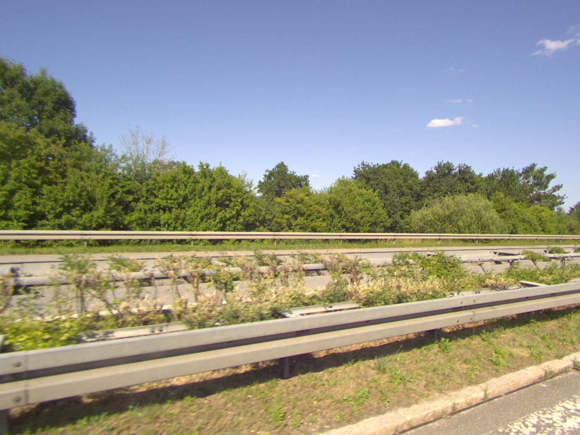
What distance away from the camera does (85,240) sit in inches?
605

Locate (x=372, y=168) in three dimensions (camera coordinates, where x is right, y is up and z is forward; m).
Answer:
(10.29, 5.93, 46.66)

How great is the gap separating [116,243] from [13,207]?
4.18 metres

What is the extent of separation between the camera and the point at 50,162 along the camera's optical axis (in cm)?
1573

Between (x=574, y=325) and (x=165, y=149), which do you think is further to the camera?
(x=165, y=149)

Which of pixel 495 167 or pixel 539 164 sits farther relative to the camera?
pixel 495 167

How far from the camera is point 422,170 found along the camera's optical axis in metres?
53.5

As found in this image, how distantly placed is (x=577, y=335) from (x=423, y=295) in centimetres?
238

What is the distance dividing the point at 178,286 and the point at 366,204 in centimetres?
2172

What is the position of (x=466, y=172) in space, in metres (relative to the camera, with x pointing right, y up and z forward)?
(24.62, 5.97, 51.97)

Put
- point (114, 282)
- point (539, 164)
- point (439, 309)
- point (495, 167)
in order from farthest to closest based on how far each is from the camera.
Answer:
point (495, 167) → point (539, 164) → point (439, 309) → point (114, 282)

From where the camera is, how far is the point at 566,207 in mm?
53395

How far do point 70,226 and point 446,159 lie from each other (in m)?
49.1

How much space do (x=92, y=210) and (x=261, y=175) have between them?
139 ft

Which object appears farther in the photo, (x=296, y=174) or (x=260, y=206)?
(x=296, y=174)

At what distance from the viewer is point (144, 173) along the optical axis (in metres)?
18.4

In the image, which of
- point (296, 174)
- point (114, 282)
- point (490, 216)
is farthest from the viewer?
point (296, 174)

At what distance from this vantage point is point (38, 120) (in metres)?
24.8

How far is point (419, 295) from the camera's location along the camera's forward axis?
3.91 metres

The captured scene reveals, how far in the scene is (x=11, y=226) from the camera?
14.2 meters

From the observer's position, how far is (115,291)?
11.2 ft

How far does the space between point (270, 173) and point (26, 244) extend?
43466mm

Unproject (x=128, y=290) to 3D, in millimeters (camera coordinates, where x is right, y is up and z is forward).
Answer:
(-1551, -673, 3536)
